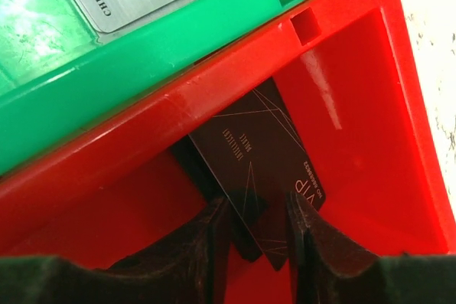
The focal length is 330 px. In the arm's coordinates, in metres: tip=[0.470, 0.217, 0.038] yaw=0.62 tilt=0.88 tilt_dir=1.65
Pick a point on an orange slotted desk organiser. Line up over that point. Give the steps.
Orange slotted desk organiser: at (368, 122)
Going straight down, the gripper lands at: (249, 193)
Gap right in the picture ≈ 0.021 m
Gap up in the picture ≈ 0.034 m
Picture right, in the arm's axes = (cos(yaw), sin(yaw)) = (cos(0.62), sin(0.62)) = (0.814, 0.581)
Picture up, in the arm's axes = (-sin(yaw), cos(yaw)) = (-0.581, 0.814)
Move = gap right × picture right + gap up × picture up = 0.021 × (0.814, 0.581) + 0.034 × (-0.581, 0.814) = (-0.003, 0.040) m
Goal = tip + move = (0.470, 0.217) + (-0.003, 0.040) = (0.467, 0.257) m
Length of the move = √((-0.003)² + 0.040²) = 0.040 m
Already lined up (within 0.02 m)? 0.040 ≥ 0.02, so no
